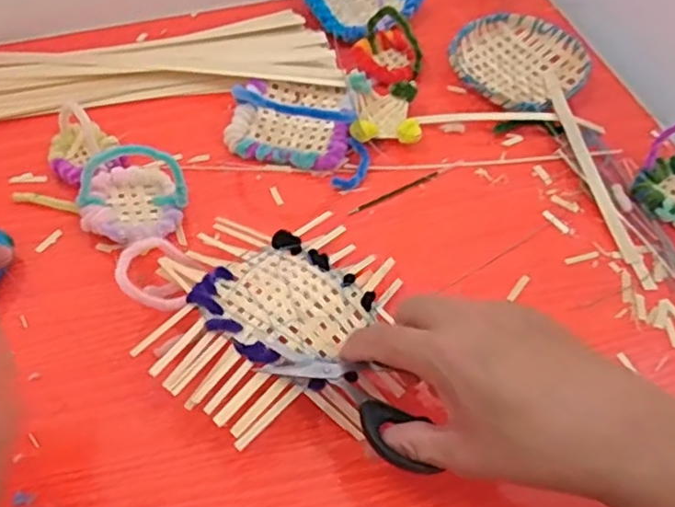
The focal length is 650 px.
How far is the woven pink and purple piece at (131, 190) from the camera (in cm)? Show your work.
Endpoints: (76, 196), (187, 196)
Physical span ≈ 7.6 cm
Span in pixels = 187 - 76 = 111 px
Distance from the camera = focal length * physical span / span in pixels = 650 * 7.6 / 111 = 44.5 cm
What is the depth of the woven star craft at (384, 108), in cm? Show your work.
Endpoints: (350, 129), (422, 129)
Physical span ≈ 5.6 cm
Span in pixels = 422 - 350 = 72 px
Distance from the camera = focal length * physical span / span in pixels = 650 * 5.6 / 72 = 50.6 cm
